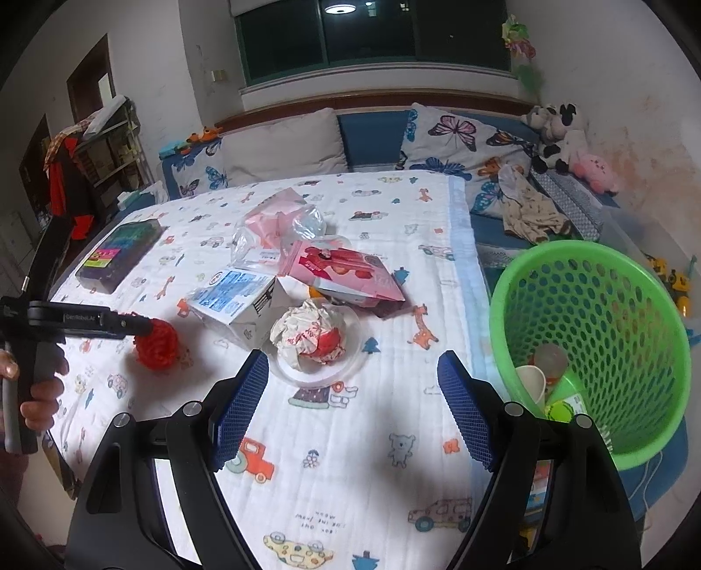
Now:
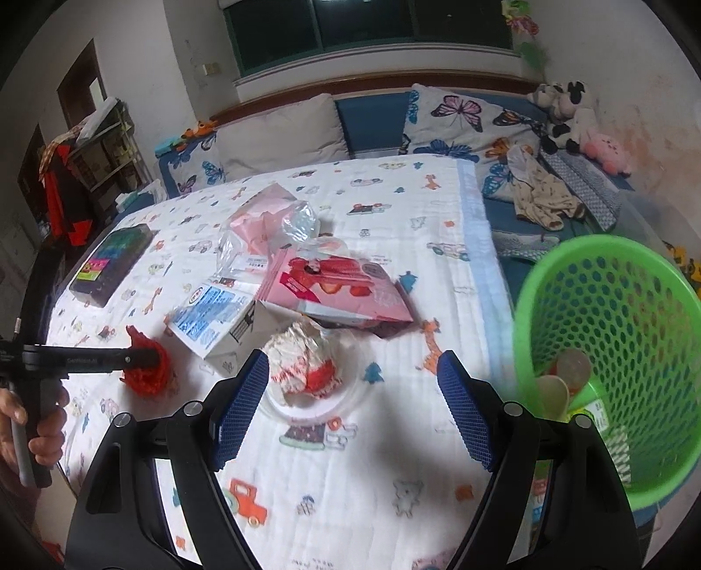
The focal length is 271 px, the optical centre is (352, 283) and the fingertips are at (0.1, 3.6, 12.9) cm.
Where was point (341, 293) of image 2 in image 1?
[349, 275]
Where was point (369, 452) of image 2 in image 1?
[367, 410]
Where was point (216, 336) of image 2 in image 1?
[240, 306]
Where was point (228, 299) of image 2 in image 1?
[249, 279]
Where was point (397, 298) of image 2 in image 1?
[392, 283]
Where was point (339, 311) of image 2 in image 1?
[346, 288]
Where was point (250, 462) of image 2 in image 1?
[260, 423]
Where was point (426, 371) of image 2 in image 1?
[415, 344]
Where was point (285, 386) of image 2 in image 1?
[300, 347]
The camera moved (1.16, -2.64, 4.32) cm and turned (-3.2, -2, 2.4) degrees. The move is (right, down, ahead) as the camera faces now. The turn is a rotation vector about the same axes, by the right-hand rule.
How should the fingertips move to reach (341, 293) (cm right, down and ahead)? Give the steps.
Same point in image 1: (349, 275)
Lens distortion: small
Corrected for the turn = (349, 275) rotated by (3.2, 2, -2.4) degrees = (358, 260)
Parallax in y = 260 - 293 = -33 px
Pixels from centre = 260 - 283 = -23 px
Depth = (focal length × move down - pixels from centre × move ahead) / parallax = (271 × (-2.64) - (-23) × 4.32) / (-33) = (-715.44 - (-99.36)) / (-33) = -616.08 / (-33) = 18.7 cm
Right of the camera = (x - centre x) × depth / focal length = (341 - 352) × 18.7 / 271 = -0.8 cm
Down from the camera = (y - centre y) × depth / focal length = (293 - 283) × 18.7 / 271 = 0.7 cm
Offset = (right, down, depth) - fingertips = (-0.8, 0.7, 18.7) - (0.1, 3.6, 12.9) = (-0.9, -2.9, 5.8) cm
If I closed now, would that point be between the fingertips? no
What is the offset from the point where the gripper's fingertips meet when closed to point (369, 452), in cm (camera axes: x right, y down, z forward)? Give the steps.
Same point in image 1: (367, 410)
Lens distortion: too large to triangulate
Depth ≈ 15.7 cm
Right of the camera ≈ 1.1 cm
Down from the camera ≈ 11.5 cm
Offset = (right, down, depth) - fingertips = (1.1, 11.5, 15.7) - (0.1, 3.6, 12.9) = (1.0, 7.9, 2.8) cm
If I closed now, would that point be between the fingertips? no
